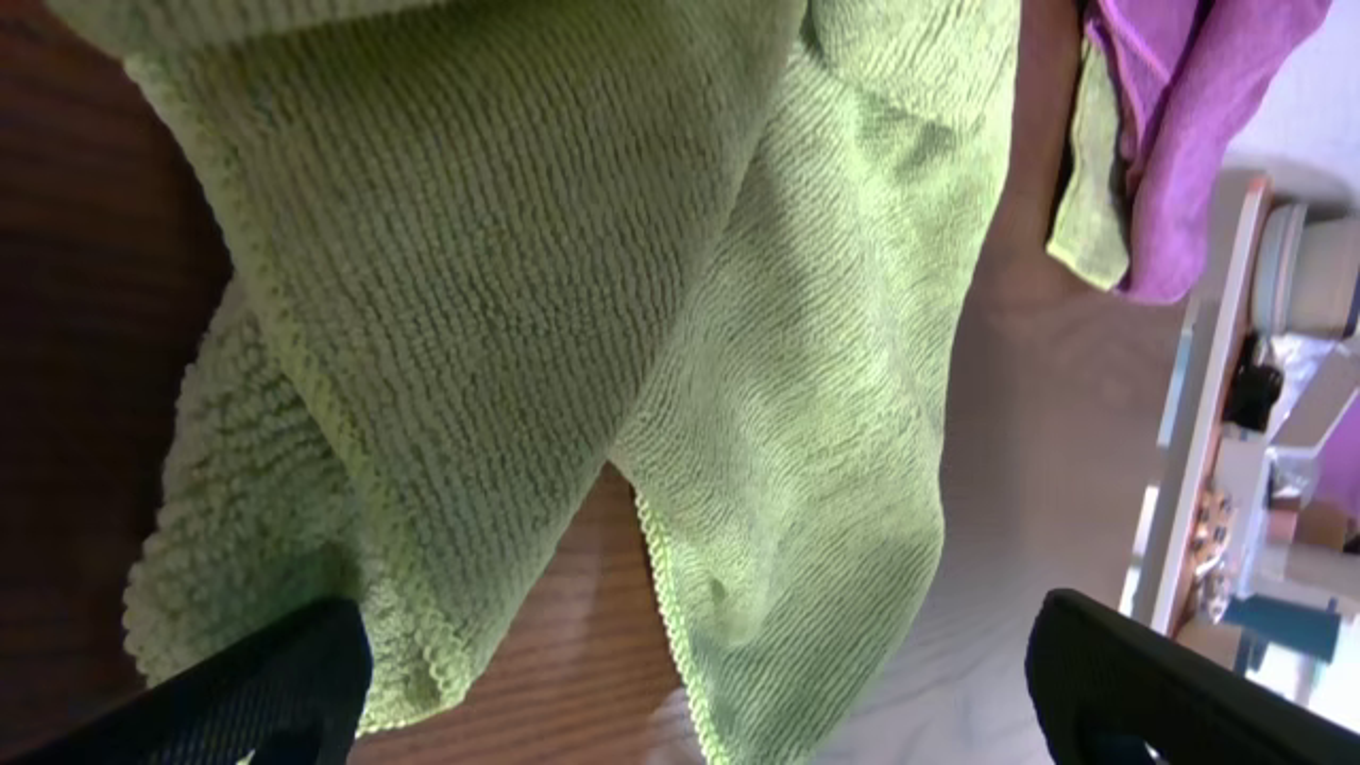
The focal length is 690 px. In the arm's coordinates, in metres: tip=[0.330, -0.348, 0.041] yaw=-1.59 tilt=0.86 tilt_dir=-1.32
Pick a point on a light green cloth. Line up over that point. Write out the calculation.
Light green cloth: at (1089, 243)
Going straight down, the gripper lands at: (479, 519)
Gap right in the image ~ 0.340 m
Gap up in the image ~ 0.041 m
Image right, in the arm's axes = (cos(yaw), sin(yaw)) = (cos(-1.59), sin(-1.59)) = (-0.019, -1.000)
Image up, in the arm's axes = (-sin(yaw), cos(yaw)) = (1.000, -0.019)
Move = gap right * image right + gap up * image up = 0.340 * (-0.019, -1.000) + 0.041 * (1.000, -0.019) = (0.035, -0.341) m
New position = tip + move = (0.330, -0.348) + (0.035, -0.341) = (0.365, -0.689) m
Length of the move = sqrt(0.035**2 + (-0.341)**2) = 0.343 m
Already lined up (within 0.02 m)? 0.343 >= 0.02, so no
